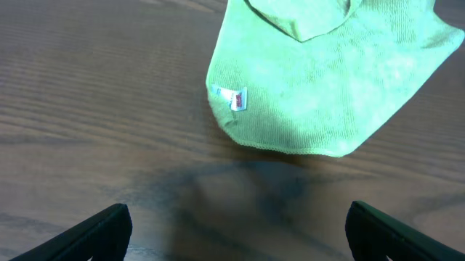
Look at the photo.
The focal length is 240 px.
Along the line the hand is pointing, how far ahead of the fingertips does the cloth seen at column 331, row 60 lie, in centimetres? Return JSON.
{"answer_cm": 18.9}

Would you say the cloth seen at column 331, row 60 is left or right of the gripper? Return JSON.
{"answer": "right"}

